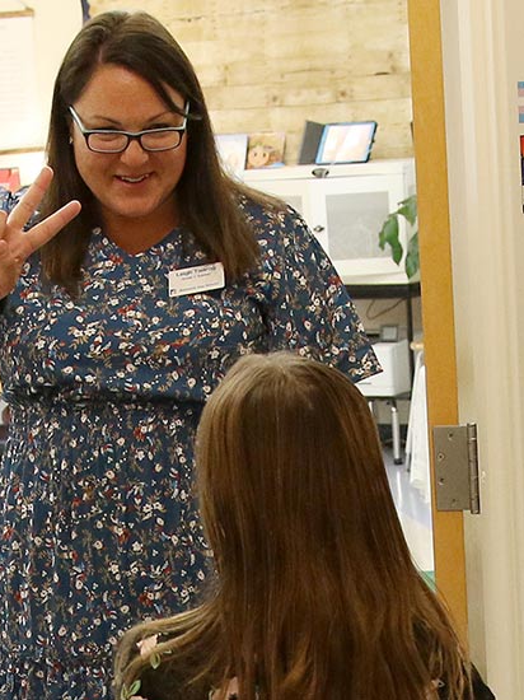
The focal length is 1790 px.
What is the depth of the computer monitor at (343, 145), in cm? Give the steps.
Edge pixels: (301, 143), (374, 143)
Actual size ≈ 31.7 cm
Apparent size = 374 − 301 = 73 px
Depth = focal length × actual size ÷ apparent size = 1790 × 31.7 ÷ 73 = 777.3 cm
